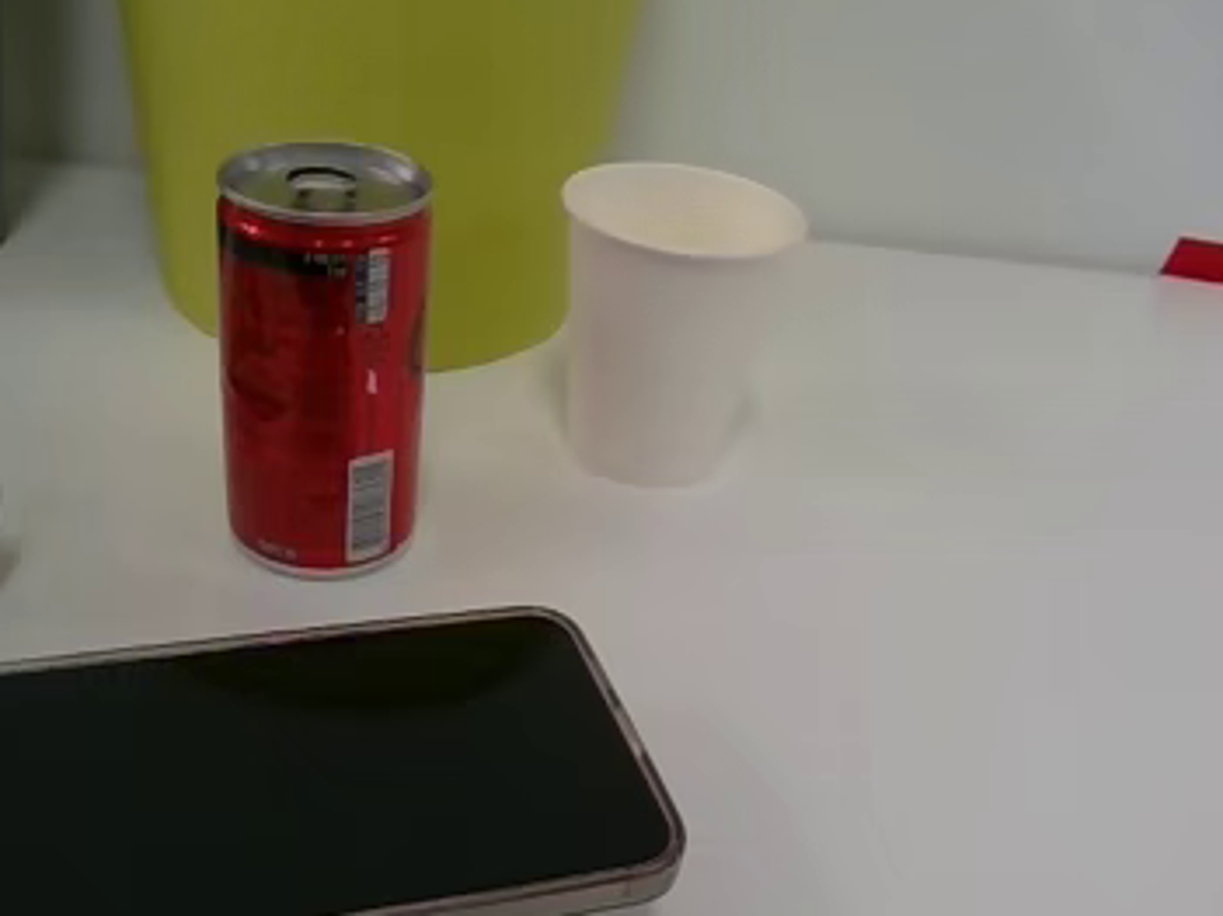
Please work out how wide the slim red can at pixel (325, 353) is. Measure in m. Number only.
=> 0.050
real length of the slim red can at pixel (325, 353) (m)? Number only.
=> 0.112
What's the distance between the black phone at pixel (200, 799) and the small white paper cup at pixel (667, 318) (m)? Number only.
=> 0.204
